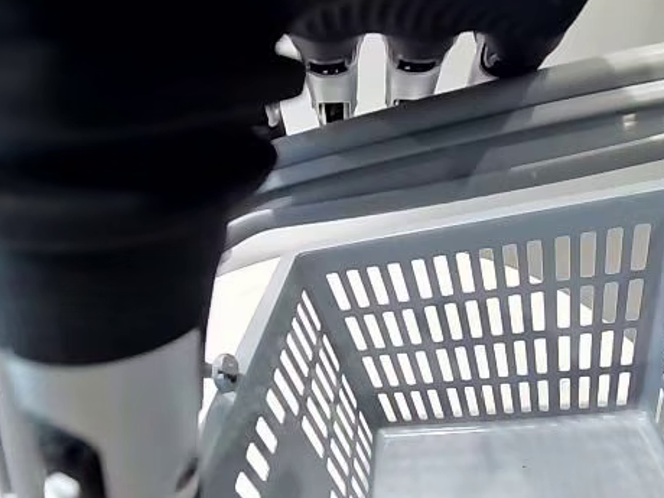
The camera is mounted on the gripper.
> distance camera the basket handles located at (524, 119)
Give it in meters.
0.097 m
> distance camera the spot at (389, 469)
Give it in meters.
0.348 m
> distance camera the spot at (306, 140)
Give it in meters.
0.104 m
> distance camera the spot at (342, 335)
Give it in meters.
0.329 m
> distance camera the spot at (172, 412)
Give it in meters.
0.078 m
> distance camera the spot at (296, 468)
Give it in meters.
0.258 m
